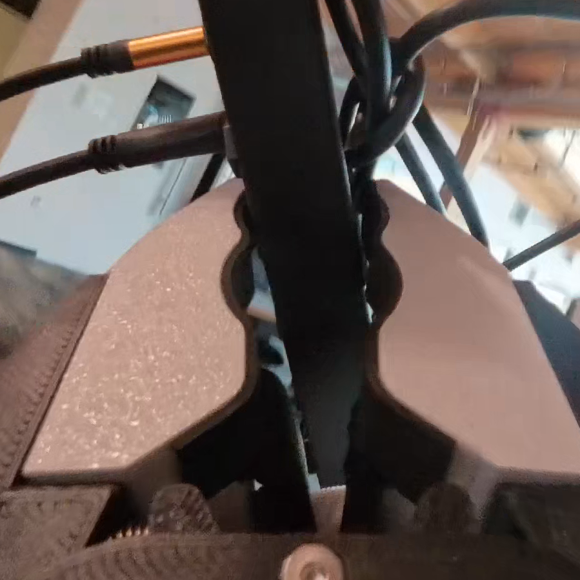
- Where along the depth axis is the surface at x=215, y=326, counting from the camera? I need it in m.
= 0.086
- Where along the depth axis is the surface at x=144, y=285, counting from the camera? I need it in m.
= 0.093
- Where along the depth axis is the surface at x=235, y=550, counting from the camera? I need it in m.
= 0.056
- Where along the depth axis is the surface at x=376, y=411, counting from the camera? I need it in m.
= 0.075
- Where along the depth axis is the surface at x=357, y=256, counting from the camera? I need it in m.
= 0.112
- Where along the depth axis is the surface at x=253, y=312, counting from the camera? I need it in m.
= 2.465
